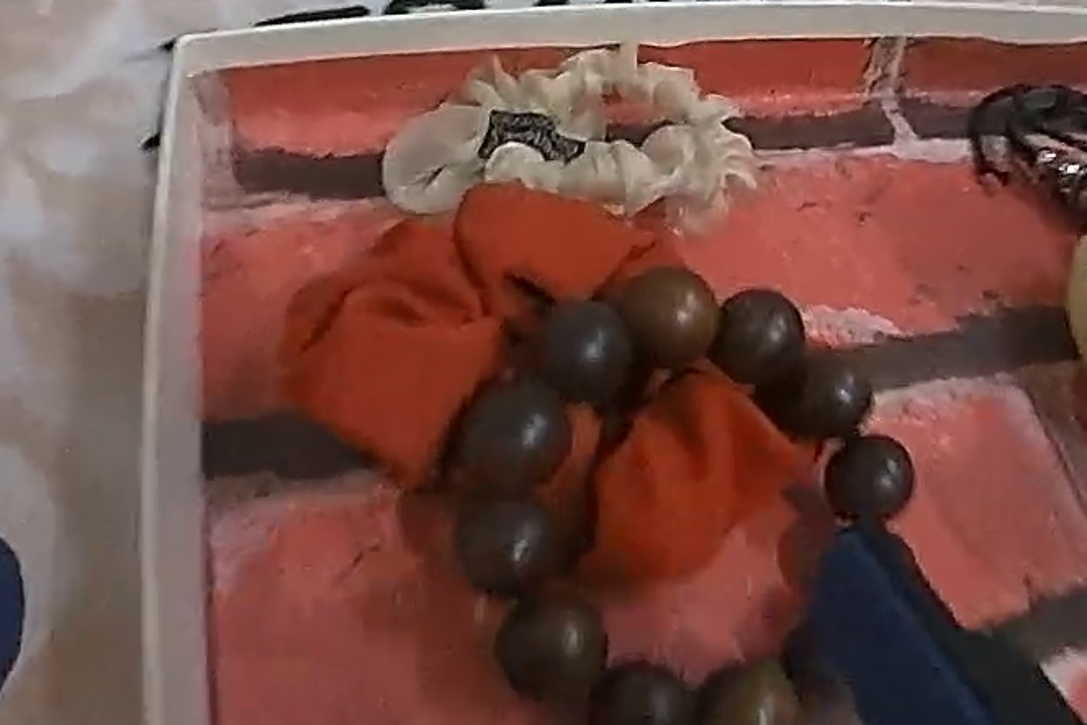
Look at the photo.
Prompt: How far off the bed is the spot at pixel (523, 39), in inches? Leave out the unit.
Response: 0.9

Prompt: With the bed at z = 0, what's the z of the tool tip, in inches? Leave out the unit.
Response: 2.5

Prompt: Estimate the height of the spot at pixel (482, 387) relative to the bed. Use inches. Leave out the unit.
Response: 1.4

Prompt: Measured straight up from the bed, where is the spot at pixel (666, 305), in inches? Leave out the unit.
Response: 1.6

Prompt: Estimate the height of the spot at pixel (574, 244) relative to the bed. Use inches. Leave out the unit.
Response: 1.5

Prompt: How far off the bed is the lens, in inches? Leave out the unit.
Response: 7.3

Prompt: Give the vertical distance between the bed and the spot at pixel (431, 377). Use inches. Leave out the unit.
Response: 1.4

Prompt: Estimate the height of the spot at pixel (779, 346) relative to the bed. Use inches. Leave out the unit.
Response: 1.3

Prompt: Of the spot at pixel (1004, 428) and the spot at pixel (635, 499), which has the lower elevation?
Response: spot at pixel (1004, 428)

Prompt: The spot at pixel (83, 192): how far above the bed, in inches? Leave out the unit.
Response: 0.0

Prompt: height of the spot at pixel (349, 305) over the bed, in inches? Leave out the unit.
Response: 1.6

